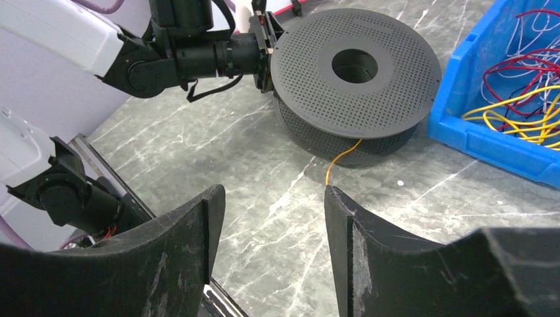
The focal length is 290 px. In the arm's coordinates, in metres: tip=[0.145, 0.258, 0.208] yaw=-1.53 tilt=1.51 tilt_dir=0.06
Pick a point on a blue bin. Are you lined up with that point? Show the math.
Blue bin: at (524, 158)
Where the gripper would land if lowered straight down: (343, 281)
Gap right in the picture: about 0.188 m
Gap up in the picture: about 0.084 m
Picture right, in the arm's axes = (cos(yaw), sin(yaw)) = (cos(-1.53), sin(-1.53)) = (0.041, -0.999)
Picture up, in the arm's axes = (-sin(yaw), cos(yaw)) = (0.999, 0.041)
Move = gap right * picture right + gap up * picture up = 0.188 * (0.041, -0.999) + 0.084 * (0.999, 0.041) = (0.092, -0.184) m
Target = tip + move = (0.145, 0.258) + (0.092, -0.184) = (0.237, 0.074) m
Distance to move = sqrt(0.092^2 + (-0.184)^2) = 0.206 m
Lined up (within 0.02 m)? 0.206 >= 0.02, so no
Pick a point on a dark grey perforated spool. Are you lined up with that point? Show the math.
Dark grey perforated spool: at (354, 65)
Where the gripper would land if lowered straight down: (343, 281)
Gap right in the picture: about 0.058 m
Gap up in the picture: about 0.236 m
Picture right, in the arm's axes = (cos(yaw), sin(yaw)) = (cos(-1.53), sin(-1.53)) = (0.041, -0.999)
Picture up, in the arm's axes = (-sin(yaw), cos(yaw)) = (0.999, 0.041)
Move = gap right * picture right + gap up * picture up = 0.058 * (0.041, -0.999) + 0.236 * (0.999, 0.041) = (0.238, -0.048) m
Target = tip + move = (0.145, 0.258) + (0.238, -0.048) = (0.383, 0.210) m
Distance to move = sqrt(0.238^2 + (-0.048)^2) = 0.243 m
Lined up (within 0.02 m)? 0.243 >= 0.02, so no
